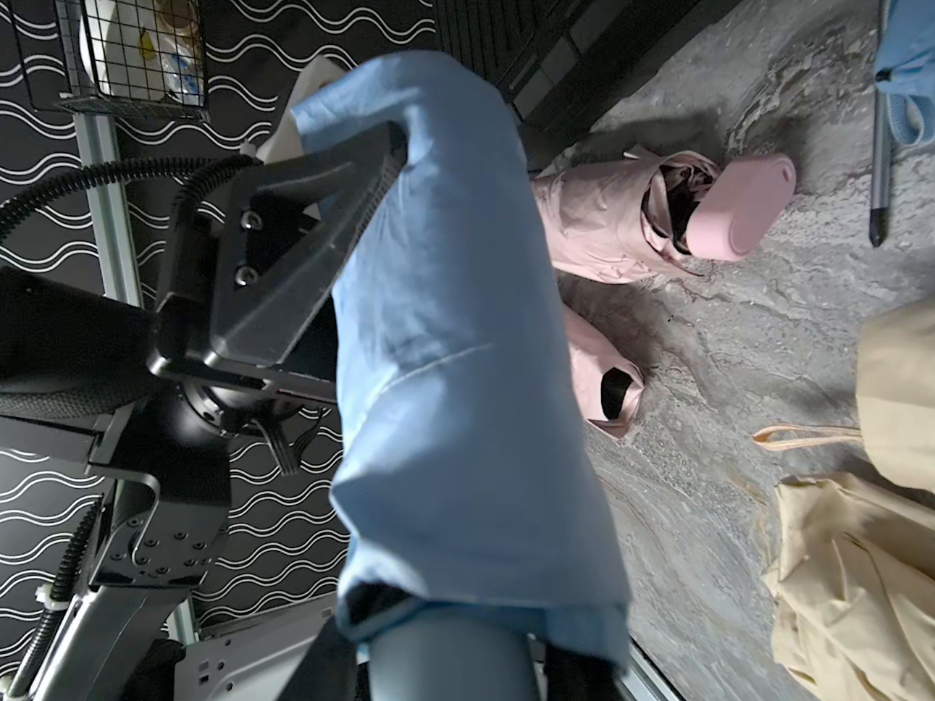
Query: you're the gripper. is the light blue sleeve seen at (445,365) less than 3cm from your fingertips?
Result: no
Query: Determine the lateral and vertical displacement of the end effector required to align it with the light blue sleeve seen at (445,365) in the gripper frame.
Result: 0.2cm to the left, then 4.4cm up
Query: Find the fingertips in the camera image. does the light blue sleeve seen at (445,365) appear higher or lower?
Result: higher
